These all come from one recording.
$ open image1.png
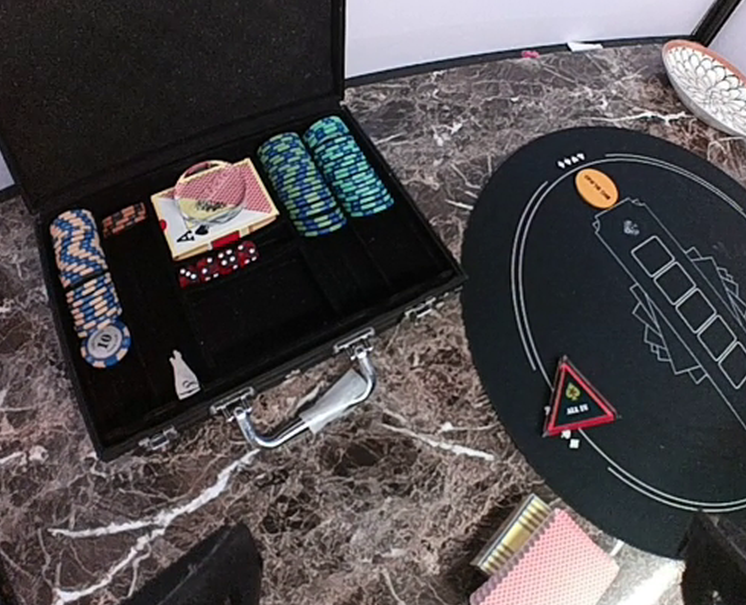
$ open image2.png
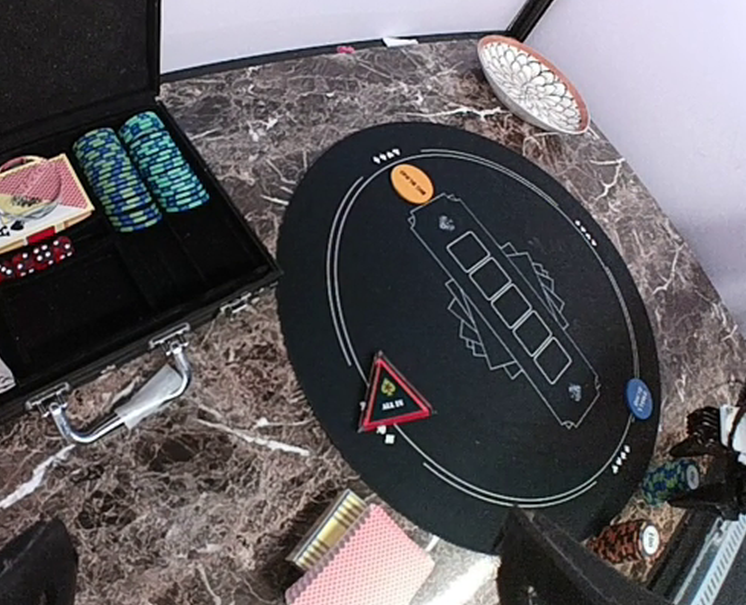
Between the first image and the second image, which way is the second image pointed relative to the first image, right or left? right
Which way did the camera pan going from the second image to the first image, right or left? left
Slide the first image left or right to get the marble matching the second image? left
